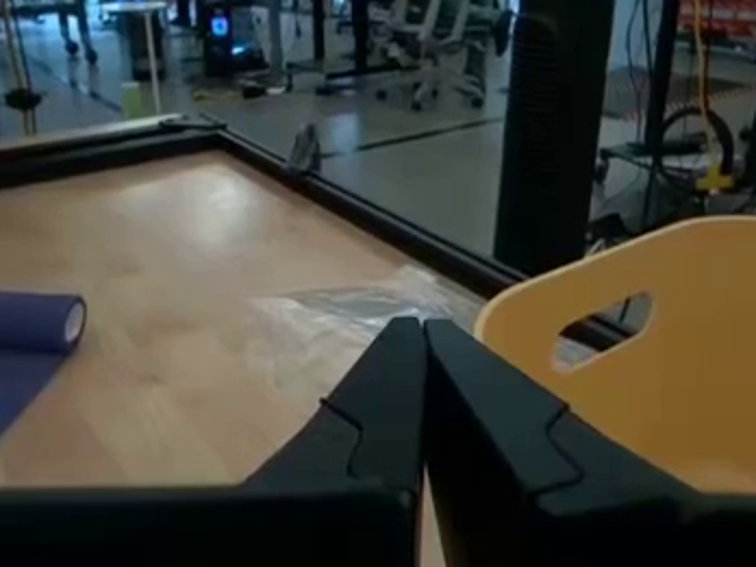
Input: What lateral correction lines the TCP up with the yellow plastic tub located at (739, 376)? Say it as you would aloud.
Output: right sixteen centimetres
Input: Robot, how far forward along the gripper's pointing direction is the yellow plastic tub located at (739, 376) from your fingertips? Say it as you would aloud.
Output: seventeen centimetres
